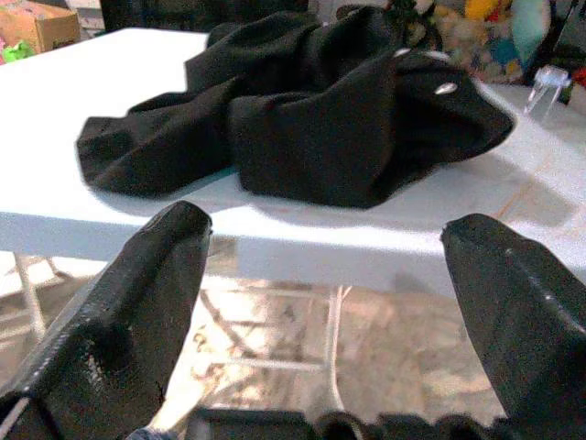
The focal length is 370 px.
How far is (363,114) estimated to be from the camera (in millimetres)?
235

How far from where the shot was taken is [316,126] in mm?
236

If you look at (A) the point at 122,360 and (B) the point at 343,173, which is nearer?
(A) the point at 122,360

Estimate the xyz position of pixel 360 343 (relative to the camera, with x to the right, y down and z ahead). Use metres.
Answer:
(0.182, 0.345, 1.021)

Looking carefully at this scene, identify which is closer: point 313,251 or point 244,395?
point 313,251

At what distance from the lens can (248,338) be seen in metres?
1.008

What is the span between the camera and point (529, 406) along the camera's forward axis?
0.067m

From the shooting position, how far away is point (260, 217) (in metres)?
0.257

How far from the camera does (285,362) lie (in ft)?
3.142

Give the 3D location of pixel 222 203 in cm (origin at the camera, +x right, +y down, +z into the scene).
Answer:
(-5.0, -0.9, 26.3)

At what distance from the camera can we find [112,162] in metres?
0.273

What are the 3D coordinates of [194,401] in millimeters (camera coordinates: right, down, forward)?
(-234, 435, 878)

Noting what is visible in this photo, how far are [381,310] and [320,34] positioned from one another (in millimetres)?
963

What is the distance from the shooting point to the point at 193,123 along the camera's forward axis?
9.85 inches

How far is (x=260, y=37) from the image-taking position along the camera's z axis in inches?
12.09

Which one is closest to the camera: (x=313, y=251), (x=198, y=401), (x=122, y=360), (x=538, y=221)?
(x=122, y=360)

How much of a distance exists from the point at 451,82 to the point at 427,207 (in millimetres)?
98

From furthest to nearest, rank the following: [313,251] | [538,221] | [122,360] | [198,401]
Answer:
[198,401], [538,221], [313,251], [122,360]

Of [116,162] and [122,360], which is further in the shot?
[116,162]

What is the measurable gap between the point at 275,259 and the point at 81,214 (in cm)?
13.4

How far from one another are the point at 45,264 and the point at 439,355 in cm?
120.2

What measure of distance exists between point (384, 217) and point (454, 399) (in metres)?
0.850

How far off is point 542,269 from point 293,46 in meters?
0.259
